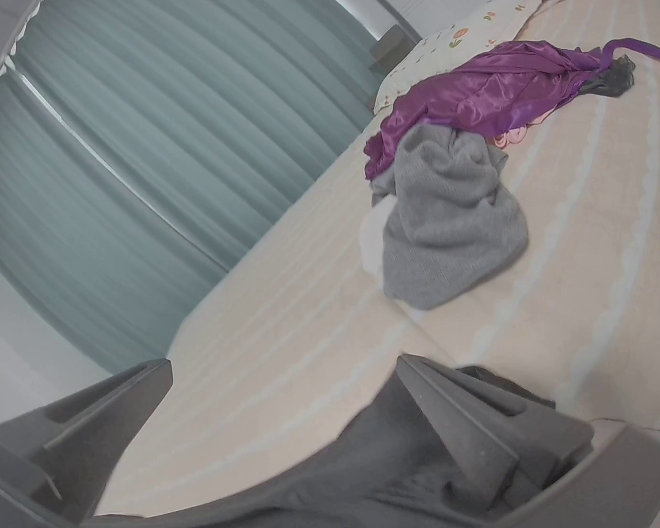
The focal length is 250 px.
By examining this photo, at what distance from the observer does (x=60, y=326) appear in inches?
52.31

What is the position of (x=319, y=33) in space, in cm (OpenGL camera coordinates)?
(0.7, 131.9, -108.5)

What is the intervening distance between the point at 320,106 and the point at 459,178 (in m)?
1.333

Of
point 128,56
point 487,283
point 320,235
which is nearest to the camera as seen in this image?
point 487,283

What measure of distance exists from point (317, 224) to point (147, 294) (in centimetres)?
148.5

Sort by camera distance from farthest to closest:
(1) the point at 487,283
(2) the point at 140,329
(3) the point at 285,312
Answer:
(2) the point at 140,329
(3) the point at 285,312
(1) the point at 487,283

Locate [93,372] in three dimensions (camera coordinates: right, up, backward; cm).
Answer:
(-201.2, -104.0, -147.0)

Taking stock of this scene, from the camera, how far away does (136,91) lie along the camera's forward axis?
930 millimetres

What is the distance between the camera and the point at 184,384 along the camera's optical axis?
0.583 meters

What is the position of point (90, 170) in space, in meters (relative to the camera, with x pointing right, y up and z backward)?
(-1.477, 0.565, -1.015)

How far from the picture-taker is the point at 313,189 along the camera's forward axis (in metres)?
1.041

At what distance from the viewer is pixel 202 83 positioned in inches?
40.63

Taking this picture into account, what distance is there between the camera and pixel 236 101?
1.130m

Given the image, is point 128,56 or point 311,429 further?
point 128,56

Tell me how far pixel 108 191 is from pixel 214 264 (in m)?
0.856

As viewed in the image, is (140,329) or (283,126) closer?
(283,126)

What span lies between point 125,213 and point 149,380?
5.540 feet

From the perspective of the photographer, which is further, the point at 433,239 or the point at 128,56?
the point at 128,56

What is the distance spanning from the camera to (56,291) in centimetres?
122.0

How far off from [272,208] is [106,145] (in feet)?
3.738

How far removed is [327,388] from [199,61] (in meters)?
1.607

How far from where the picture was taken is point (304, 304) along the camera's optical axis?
43.7 cm

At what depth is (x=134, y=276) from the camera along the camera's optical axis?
53.55 inches
